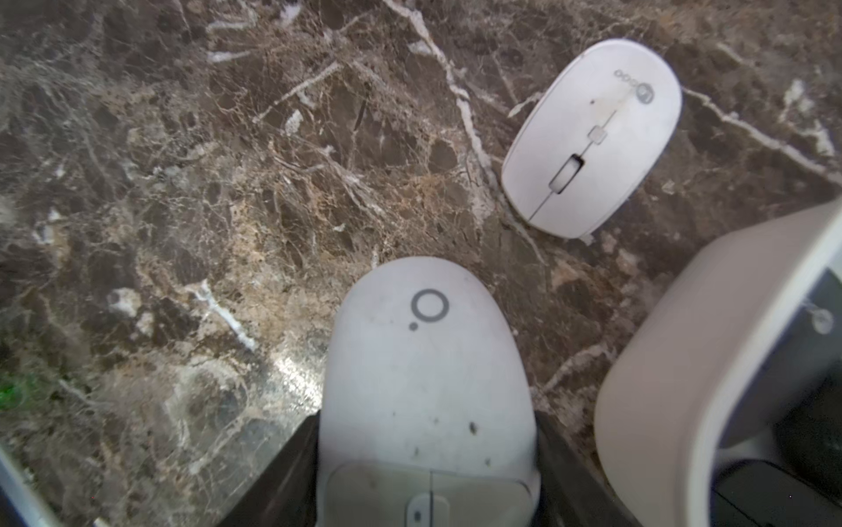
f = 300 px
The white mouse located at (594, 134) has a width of 59 millimetres.
